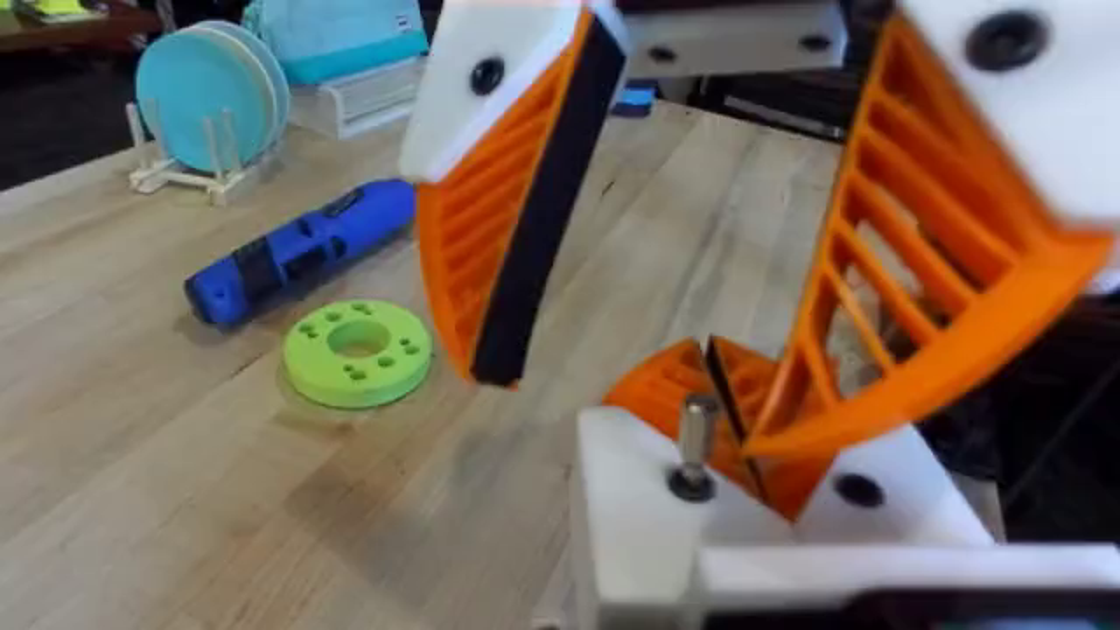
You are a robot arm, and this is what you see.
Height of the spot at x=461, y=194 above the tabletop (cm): 22
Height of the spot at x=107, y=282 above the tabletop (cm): 0
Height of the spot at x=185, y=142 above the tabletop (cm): 3
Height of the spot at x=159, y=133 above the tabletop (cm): 4
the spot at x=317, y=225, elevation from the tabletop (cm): 4
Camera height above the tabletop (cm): 28
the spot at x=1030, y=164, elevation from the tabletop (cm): 26
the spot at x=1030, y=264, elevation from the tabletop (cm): 25
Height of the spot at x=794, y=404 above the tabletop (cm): 21
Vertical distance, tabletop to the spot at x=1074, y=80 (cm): 26
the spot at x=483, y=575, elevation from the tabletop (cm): 0
